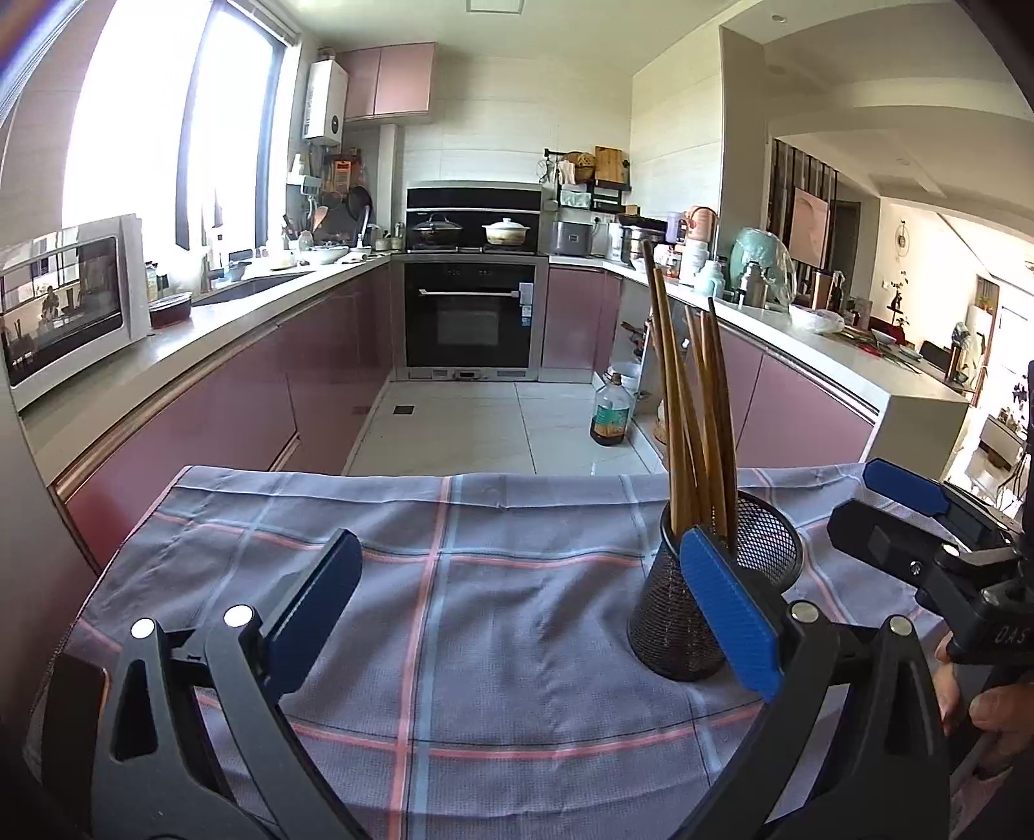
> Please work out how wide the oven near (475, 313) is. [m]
0.822 m
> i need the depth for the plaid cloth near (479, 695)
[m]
0.187 m
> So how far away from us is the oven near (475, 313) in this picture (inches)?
89.4 in
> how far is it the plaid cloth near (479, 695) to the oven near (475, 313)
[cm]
223.4 cm
